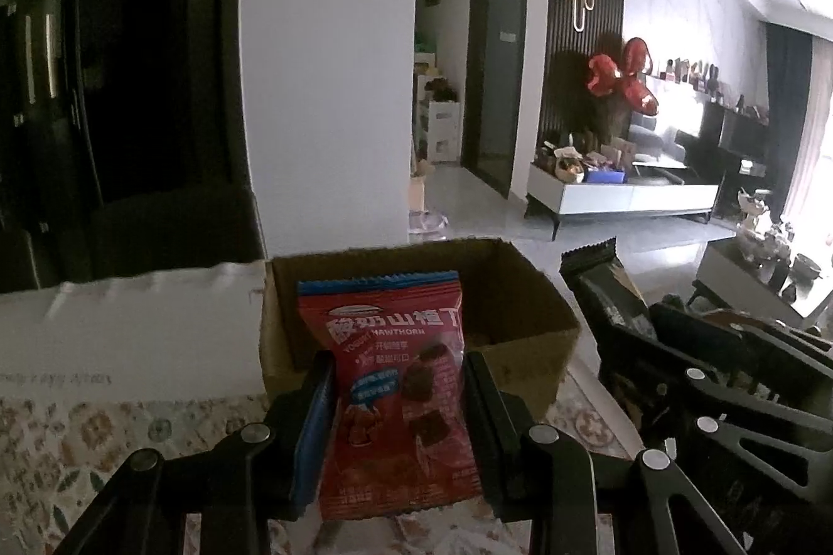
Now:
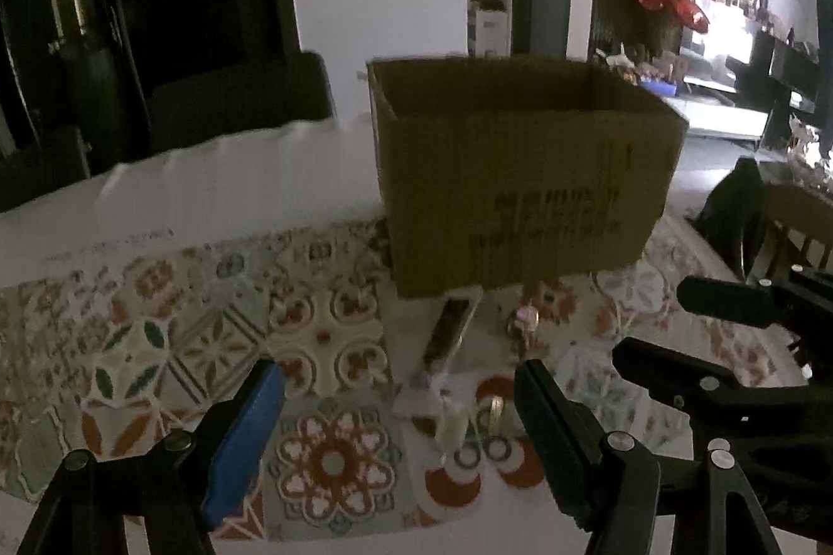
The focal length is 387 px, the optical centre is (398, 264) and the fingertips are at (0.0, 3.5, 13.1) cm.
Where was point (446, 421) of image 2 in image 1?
out of view
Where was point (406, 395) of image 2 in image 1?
out of view
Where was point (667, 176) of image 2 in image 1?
[557, 373]
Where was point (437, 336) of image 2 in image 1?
[326, 526]
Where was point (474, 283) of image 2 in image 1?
[363, 477]
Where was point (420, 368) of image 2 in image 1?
[310, 552]
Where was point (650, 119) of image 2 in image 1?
[529, 348]
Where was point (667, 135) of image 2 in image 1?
[551, 352]
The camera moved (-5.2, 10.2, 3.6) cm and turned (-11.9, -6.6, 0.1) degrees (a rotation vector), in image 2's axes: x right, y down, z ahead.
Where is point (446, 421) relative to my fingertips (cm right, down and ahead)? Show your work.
Match in image 1: out of view, so can't triangulate
Depth ≈ 22.0 cm
Right of the camera ≈ 2.9 cm
Down from the camera ≈ 9.5 cm
From the fingertips = (right, down, depth) − fingertips = (2.9, 9.5, 22.0) − (0.0, 3.5, 13.1) = (2.9, 6.0, 8.9) cm
Between the fingers? no
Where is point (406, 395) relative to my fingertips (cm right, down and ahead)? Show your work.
Match in image 1: out of view, so can't triangulate
Depth ≈ 23.9 cm
Right of the camera ≈ 0.5 cm
Down from the camera ≈ 8.4 cm
From the fingertips = (right, down, depth) − fingertips = (0.5, 8.4, 23.9) − (0.0, 3.5, 13.1) = (0.5, 4.9, 10.8) cm
Between the fingers? no
